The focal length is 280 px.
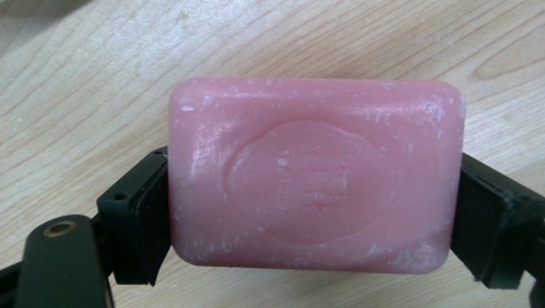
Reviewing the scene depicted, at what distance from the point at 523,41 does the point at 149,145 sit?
149mm

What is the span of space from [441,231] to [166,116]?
102mm

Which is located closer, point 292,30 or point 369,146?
point 369,146

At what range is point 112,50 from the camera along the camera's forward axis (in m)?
0.104

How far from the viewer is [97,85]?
0.108 meters

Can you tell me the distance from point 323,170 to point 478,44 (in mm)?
85

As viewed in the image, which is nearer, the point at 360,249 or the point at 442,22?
the point at 360,249

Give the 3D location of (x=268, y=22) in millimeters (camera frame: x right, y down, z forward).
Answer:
(-2, -48, 100)

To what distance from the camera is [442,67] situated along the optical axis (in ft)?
0.346

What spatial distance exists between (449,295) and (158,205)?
14.6 centimetres

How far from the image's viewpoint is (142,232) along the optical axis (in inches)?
2.67

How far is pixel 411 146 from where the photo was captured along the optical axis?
0.222ft

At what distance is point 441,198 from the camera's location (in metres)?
0.072

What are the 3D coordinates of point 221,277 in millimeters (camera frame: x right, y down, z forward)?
(-25, 60, 135)

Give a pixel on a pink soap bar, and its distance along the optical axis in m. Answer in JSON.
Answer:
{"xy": [314, 184], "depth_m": 0.070}

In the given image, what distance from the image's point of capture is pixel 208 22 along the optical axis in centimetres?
10.0

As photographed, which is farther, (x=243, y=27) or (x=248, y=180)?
(x=243, y=27)

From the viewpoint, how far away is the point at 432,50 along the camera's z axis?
0.104m
